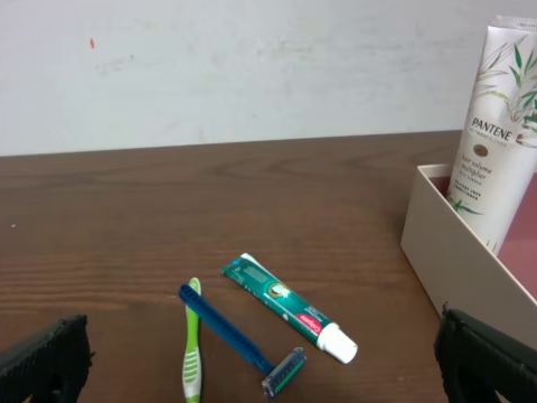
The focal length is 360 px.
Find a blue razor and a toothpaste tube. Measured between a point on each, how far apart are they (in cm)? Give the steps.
Blue razor: at (279, 374), depth ≈ 24.5 cm
Toothpaste tube: at (321, 330), depth ≈ 26.7 cm
Gap in the image plane ≈ 3.9 cm
Depth gap = 26.7 - 24.5 = 2.2 cm
Straight-line distance = sqrt(gap in the image plane^2 + depth gap^2) = sqrt(3.9^2 + 2.2^2) = 4.5 cm
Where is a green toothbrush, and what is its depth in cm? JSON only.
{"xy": [191, 362], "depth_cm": 25.1}
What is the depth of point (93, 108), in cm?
57.0
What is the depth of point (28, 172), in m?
0.545
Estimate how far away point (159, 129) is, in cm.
59.4
